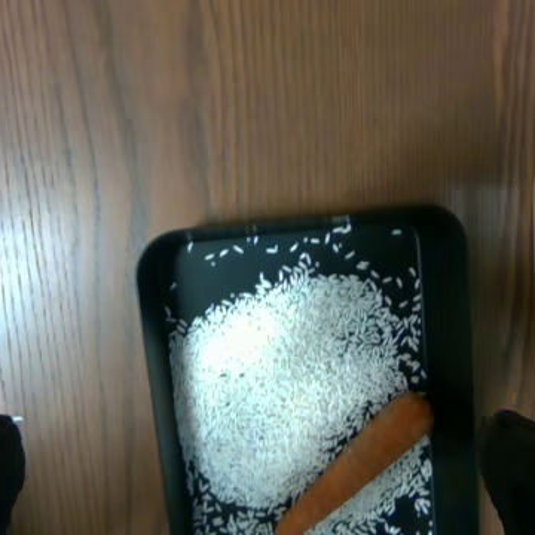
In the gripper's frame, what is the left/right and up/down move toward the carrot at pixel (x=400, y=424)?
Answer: The sideways and vertical offset from the gripper's axis to the carrot at pixel (x=400, y=424) is 9.5 cm to the right and 14.6 cm down.
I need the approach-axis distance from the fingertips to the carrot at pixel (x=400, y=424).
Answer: Moving straight along its axis, the tool tip reaches the level of the carrot at pixel (x=400, y=424) after 15.5 cm.
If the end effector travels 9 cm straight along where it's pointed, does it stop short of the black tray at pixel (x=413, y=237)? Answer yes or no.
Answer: Yes
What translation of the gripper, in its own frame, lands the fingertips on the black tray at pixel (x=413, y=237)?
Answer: The fingertips will meet the black tray at pixel (x=413, y=237) after a gripper-frame move of 10.7 cm to the right, 4.6 cm down and 21.8 cm forward.
